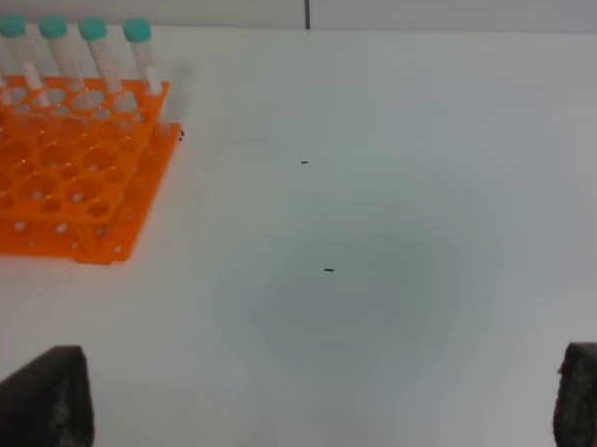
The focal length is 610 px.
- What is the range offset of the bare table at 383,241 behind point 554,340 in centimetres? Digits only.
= 6.4
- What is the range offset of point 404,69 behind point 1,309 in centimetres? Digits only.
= 17.3
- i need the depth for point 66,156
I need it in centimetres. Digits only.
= 50.2
